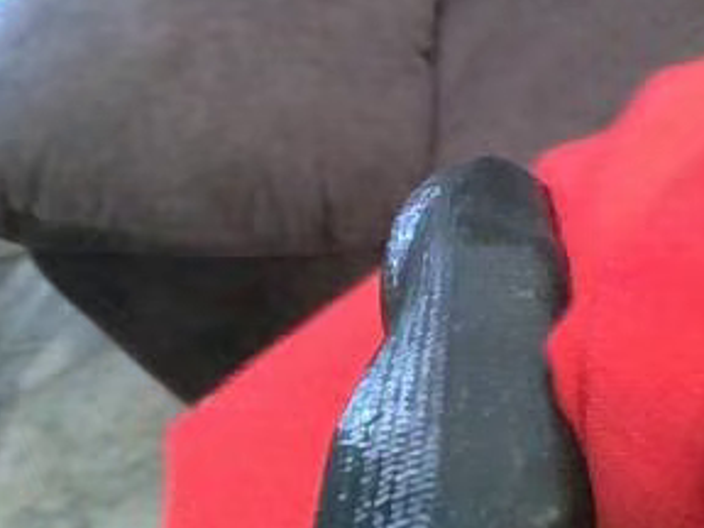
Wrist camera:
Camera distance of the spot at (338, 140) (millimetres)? 528 mm
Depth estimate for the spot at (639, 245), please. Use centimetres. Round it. 6 cm
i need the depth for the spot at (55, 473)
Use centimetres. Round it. 106 cm
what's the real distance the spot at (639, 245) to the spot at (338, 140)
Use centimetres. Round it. 47 cm
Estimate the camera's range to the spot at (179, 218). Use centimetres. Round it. 53 cm
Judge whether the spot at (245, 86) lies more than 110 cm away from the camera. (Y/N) N
